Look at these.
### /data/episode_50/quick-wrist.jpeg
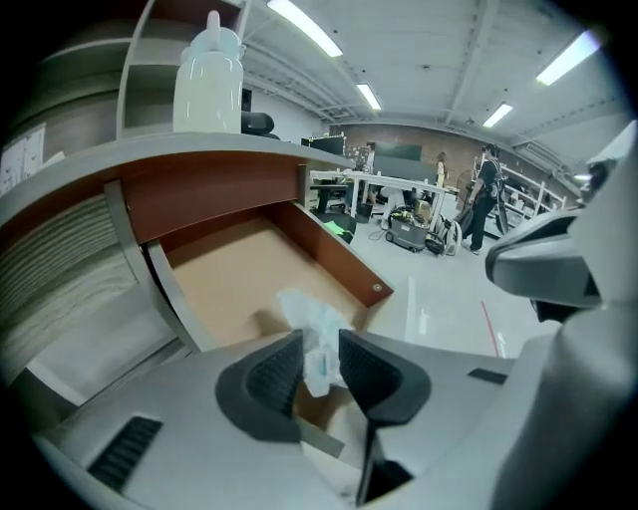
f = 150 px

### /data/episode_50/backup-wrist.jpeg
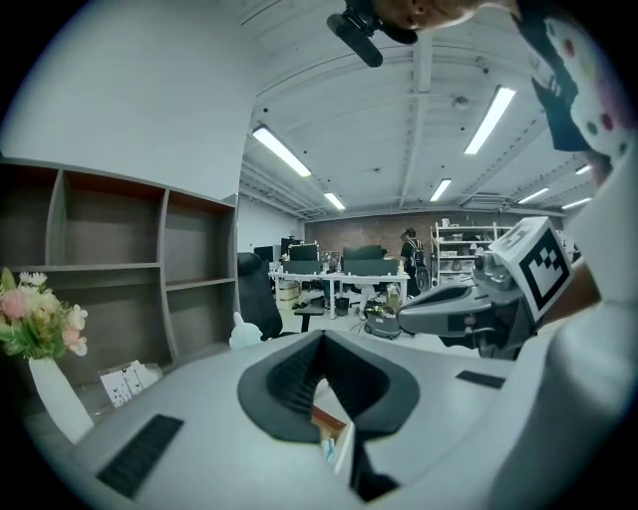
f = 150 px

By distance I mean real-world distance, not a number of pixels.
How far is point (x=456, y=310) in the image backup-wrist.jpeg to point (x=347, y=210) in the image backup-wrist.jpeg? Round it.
Around 5.21m.
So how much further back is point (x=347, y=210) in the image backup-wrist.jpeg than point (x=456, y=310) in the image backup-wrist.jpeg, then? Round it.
Around 4.88m.
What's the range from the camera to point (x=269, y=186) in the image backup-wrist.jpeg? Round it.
Around 3.27m.
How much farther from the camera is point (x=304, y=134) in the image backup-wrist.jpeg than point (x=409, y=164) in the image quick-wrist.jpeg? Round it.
0.35m.
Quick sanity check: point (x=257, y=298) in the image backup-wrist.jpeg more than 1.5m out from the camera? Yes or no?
No.
